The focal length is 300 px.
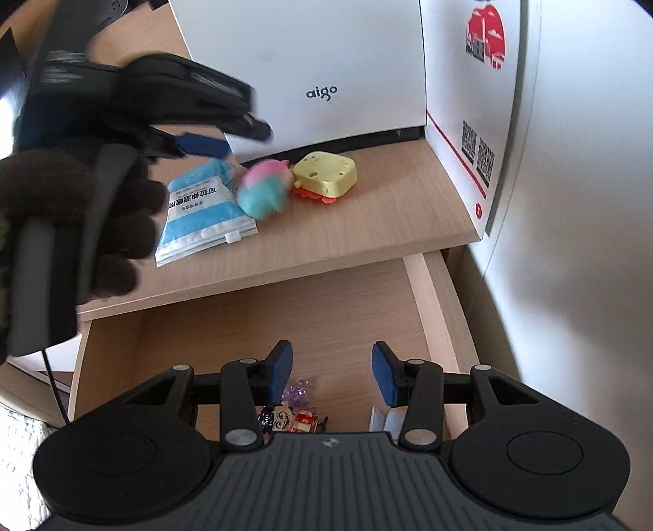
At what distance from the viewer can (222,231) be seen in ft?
0.792

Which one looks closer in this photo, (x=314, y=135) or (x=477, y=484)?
(x=477, y=484)

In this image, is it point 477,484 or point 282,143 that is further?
point 282,143

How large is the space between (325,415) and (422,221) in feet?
0.654

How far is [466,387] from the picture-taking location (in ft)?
0.287

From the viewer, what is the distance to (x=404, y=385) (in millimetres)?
95

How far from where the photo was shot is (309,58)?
21.1 centimetres

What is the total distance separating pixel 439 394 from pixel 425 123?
0.280 meters

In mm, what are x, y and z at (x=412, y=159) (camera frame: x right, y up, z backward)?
(74, 111, -261)

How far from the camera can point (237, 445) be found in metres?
0.053

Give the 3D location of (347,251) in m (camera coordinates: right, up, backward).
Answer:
(0.010, 0.021, -0.231)

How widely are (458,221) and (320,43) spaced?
192mm

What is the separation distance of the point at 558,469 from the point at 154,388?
102 millimetres

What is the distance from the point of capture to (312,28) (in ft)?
0.618

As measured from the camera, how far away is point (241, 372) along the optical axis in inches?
3.47

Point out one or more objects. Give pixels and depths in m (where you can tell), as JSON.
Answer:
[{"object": "drawer", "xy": [432, 310]}, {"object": "wooden tabletop", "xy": [367, 229], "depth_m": 0.236}, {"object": "blurred pink-and-teal toy", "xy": [265, 187], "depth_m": 0.229}, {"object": "yellow cheese-like toy", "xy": [327, 175], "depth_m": 0.242}, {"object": "white wall", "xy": [579, 204]}, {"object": "blue packet", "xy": [204, 212], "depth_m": 0.243}]

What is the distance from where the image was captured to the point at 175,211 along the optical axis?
245 mm

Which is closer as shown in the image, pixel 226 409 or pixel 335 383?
pixel 226 409
